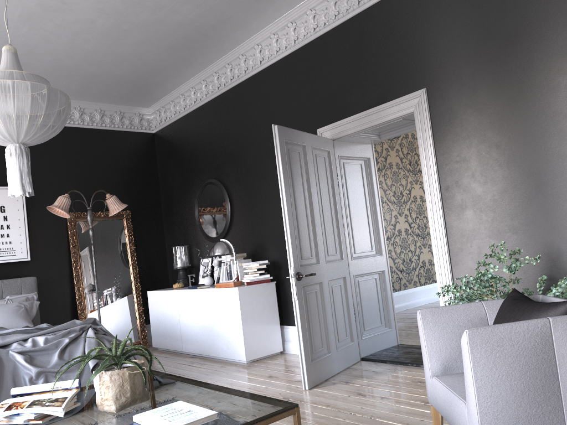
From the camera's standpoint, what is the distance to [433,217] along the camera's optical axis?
4.40 meters

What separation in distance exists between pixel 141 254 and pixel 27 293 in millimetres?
1808

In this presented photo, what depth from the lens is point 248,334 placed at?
18.5 feet

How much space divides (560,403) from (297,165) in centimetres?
308

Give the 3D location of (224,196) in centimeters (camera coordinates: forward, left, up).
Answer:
(680, 82, 36)

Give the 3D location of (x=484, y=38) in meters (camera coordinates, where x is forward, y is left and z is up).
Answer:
(3.98, -1.63, 1.49)

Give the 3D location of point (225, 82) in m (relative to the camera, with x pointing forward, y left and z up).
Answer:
(6.67, 0.79, 1.90)

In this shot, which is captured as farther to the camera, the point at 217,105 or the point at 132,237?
the point at 132,237

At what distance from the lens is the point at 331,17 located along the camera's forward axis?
16.9ft

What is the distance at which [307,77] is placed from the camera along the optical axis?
18.2 feet

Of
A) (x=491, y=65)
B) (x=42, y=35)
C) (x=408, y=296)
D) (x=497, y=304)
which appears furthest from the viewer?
(x=408, y=296)

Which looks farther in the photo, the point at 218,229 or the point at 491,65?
the point at 218,229

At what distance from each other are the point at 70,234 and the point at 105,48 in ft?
9.31

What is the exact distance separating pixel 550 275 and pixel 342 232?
81.1 inches

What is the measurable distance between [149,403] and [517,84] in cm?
344

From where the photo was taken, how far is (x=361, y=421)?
11.1ft

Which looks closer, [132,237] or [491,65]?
[491,65]

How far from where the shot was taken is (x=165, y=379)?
2.83 meters

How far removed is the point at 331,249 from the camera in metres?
4.99

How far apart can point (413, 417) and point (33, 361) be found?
3283mm

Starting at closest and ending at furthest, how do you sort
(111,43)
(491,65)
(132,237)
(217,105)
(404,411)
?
(404,411), (491,65), (111,43), (217,105), (132,237)

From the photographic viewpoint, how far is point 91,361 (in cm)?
453

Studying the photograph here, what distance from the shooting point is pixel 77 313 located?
23.8 feet
